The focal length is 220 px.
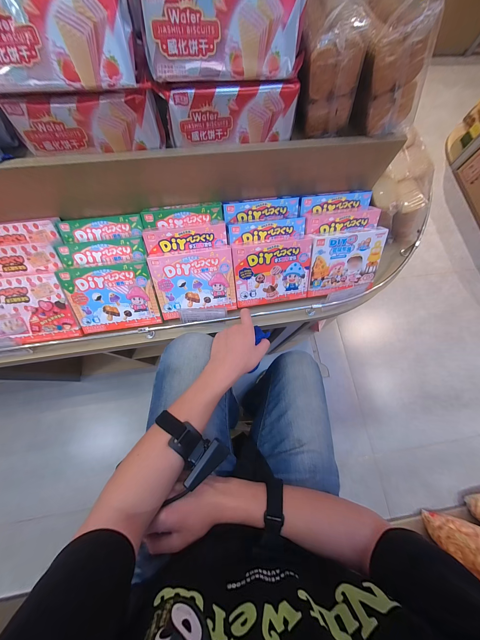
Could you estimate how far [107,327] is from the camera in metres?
0.446

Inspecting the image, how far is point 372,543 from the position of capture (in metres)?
0.280

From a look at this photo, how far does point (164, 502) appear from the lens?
30.2 centimetres

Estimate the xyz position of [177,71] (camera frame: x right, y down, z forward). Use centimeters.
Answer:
(-7.8, -31.1, 28.0)

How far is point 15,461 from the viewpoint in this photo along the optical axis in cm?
103.6

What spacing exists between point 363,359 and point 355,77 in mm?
1072

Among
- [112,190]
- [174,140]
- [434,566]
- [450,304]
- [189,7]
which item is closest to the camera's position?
[434,566]

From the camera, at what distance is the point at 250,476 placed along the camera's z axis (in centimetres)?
39.4

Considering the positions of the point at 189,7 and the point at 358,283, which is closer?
the point at 189,7

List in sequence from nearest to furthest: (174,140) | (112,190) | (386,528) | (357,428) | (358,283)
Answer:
(386,528) → (174,140) → (112,190) → (358,283) → (357,428)

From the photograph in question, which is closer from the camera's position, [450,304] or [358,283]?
[358,283]

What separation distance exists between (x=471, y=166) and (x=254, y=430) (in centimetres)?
200.1

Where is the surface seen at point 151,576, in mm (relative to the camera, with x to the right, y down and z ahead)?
(-128, 372, 324)

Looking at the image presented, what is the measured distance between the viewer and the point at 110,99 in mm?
289

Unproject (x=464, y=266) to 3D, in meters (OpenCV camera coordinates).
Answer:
(1.313, -0.316, 1.308)

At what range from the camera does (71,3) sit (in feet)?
0.759

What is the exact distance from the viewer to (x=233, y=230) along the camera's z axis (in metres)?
0.424

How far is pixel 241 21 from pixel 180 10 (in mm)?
69

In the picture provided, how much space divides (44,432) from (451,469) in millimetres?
1782

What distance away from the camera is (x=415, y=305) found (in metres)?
1.206

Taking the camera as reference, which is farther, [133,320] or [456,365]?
[456,365]

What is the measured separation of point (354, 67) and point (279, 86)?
3.90 inches

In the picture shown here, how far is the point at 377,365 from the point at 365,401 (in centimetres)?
19.2
